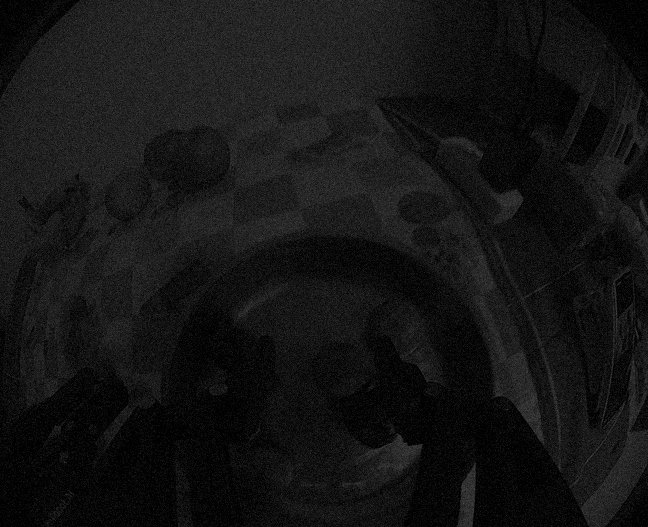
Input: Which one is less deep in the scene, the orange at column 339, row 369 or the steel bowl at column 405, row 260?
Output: The orange.
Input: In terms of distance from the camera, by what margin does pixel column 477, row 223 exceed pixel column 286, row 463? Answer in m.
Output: ~0.075 meters.
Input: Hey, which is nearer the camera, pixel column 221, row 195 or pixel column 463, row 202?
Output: Pixel column 463, row 202.
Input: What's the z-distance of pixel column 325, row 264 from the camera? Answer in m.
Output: ~0.192 meters.
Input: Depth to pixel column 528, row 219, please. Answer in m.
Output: ~0.211 meters.
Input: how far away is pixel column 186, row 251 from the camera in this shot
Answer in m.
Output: ~0.222 meters.
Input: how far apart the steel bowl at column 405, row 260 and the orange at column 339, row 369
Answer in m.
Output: ~0.089 meters.
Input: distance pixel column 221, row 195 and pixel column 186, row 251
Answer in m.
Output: ~0.078 meters.
